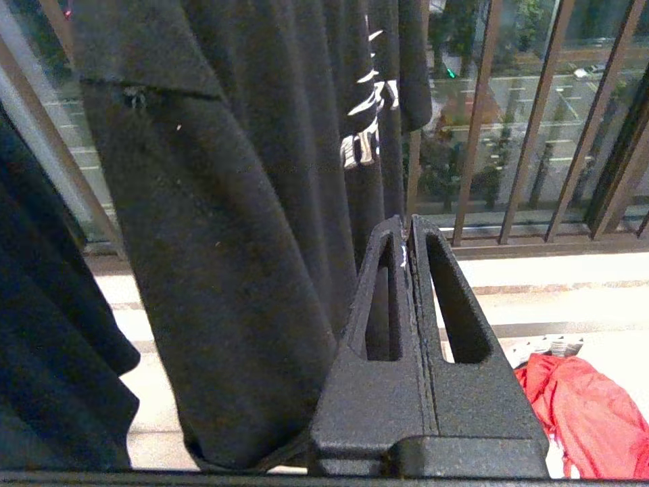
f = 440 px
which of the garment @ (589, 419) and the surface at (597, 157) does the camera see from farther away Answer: The surface at (597, 157) sits farther back.
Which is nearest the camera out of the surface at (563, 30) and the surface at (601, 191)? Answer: Should be the surface at (563, 30).
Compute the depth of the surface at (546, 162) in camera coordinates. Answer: Looks like 41.3 inches.
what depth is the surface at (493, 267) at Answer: Roughly 47.6 inches.
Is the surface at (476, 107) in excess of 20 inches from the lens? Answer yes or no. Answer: Yes
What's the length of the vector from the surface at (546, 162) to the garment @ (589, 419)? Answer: About 23.8 inches, straight-line.
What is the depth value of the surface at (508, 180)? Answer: The surface at (508, 180) sits about 43.1 inches away.
